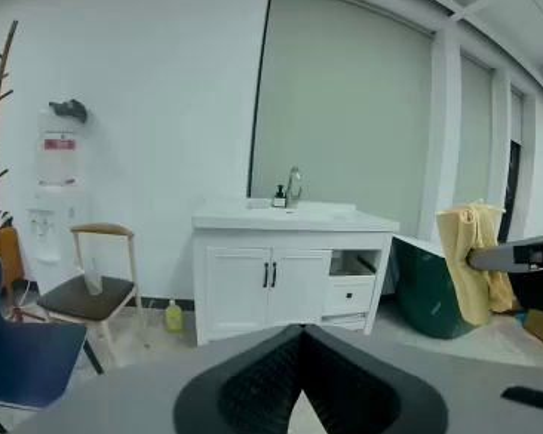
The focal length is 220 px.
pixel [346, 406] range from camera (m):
0.07
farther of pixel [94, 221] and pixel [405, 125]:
pixel [405, 125]
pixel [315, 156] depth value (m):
1.54
